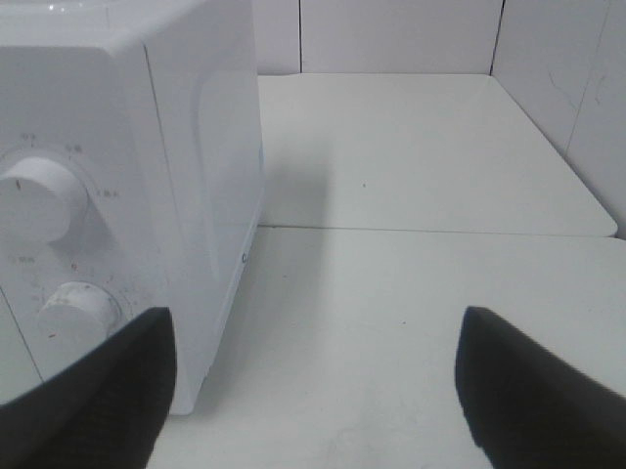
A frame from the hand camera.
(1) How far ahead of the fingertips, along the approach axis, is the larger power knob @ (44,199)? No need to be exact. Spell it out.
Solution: one hundred five millimetres
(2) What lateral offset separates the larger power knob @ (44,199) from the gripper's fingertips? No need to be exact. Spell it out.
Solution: one hundred fifteen millimetres left
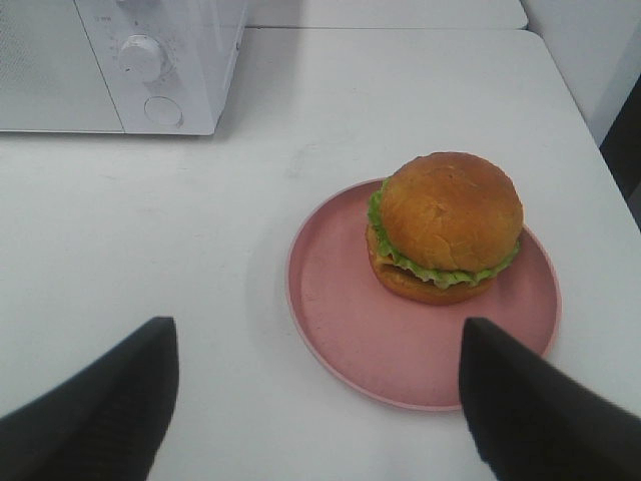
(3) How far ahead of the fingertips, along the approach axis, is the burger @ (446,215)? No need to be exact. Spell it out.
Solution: two hundred fourteen millimetres
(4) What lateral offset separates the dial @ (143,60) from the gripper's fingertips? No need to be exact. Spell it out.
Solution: one hundred forty-five millimetres left
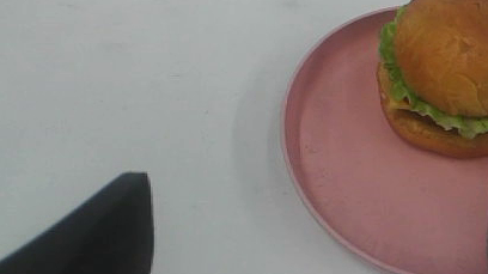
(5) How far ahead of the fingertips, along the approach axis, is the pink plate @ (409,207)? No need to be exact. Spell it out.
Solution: two hundred thirteen millimetres
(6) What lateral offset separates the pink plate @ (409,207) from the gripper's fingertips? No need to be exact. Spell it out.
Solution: fifty-eight millimetres right
